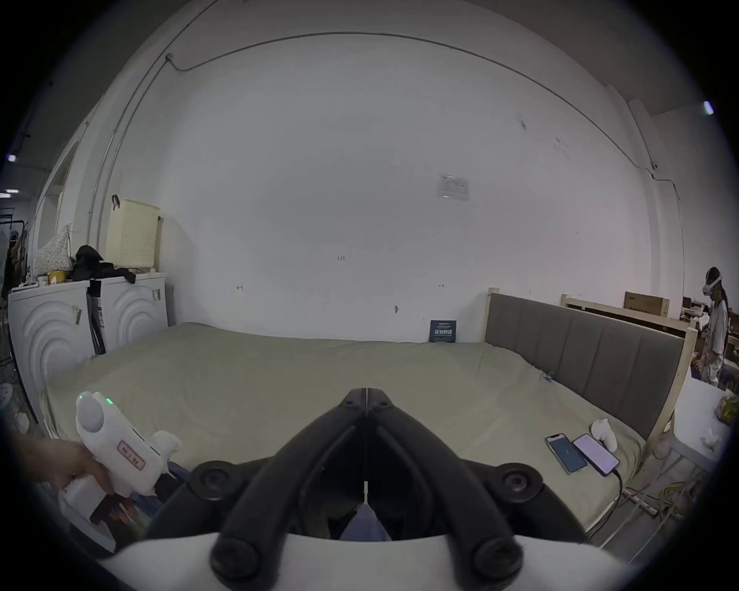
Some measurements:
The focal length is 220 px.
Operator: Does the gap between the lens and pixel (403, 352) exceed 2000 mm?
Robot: No
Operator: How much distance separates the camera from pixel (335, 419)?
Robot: Roughly 78 mm
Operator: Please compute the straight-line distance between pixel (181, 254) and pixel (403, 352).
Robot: Roughly 1628 mm
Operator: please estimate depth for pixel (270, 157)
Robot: Roughly 1137 mm
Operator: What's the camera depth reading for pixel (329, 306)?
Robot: Roughly 1253 mm
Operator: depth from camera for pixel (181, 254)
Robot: Roughly 1168 mm
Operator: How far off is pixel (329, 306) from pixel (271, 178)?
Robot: Roughly 886 mm
